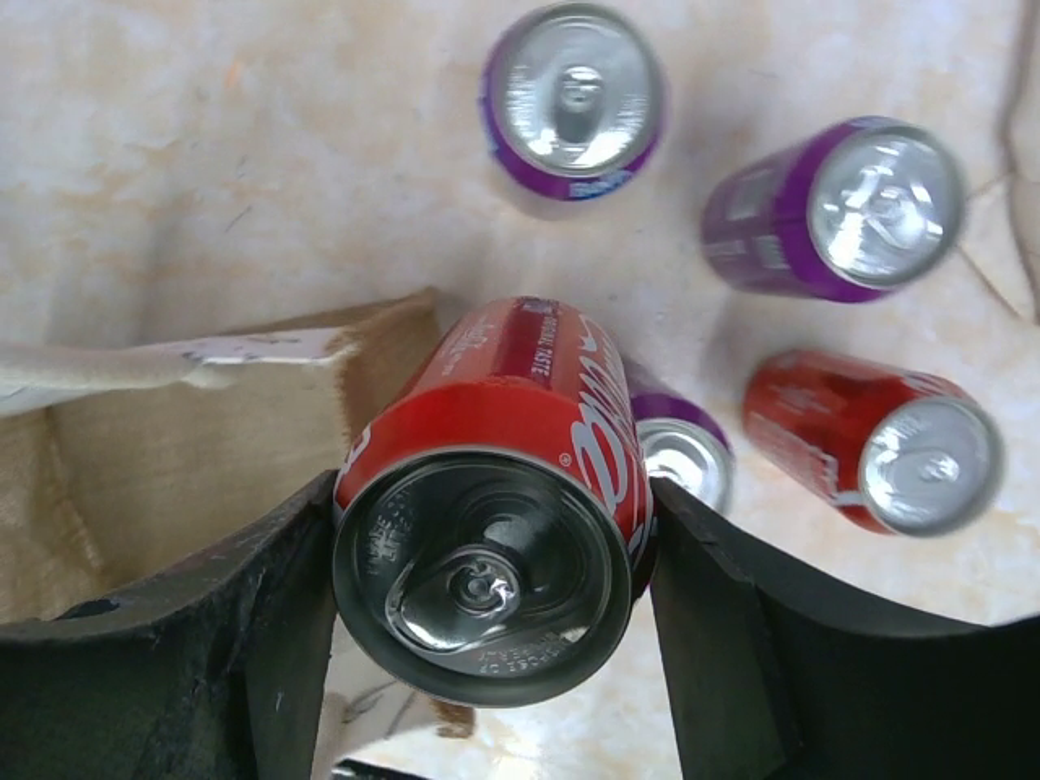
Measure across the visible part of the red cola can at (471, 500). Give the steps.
True size ≈ 5.9 cm
Edge pixels: (335, 497), (650, 505)
Apparent size = √((650 − 335)² + (505 − 497)²) = 315 px
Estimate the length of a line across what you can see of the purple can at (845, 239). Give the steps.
True size ≈ 6.0 cm
Edge pixels: (800, 145), (874, 298)
Apparent size = √((874 − 800)² + (298 − 145)²) = 170 px
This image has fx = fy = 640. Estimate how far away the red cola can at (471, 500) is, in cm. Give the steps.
Distance from the camera = focal length × true size ÷ apparent size = 640 × 5.9 ÷ 315 = 12.0 cm
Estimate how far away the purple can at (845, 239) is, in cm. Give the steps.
Distance from the camera = focal length × true size ÷ apparent size = 640 × 6.0 ÷ 170 = 22.6 cm
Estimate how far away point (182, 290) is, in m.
0.325
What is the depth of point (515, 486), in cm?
10.9
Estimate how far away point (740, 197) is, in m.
0.267
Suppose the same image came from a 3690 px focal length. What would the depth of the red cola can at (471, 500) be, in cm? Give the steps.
Distance from the camera = focal length × true size ÷ apparent size = 3690 × 5.9 ÷ 315 = 69.1 cm
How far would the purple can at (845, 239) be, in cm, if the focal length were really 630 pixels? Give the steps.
Distance from the camera = focal length × true size ÷ apparent size = 630 × 6.0 ÷ 170 = 22.2 cm
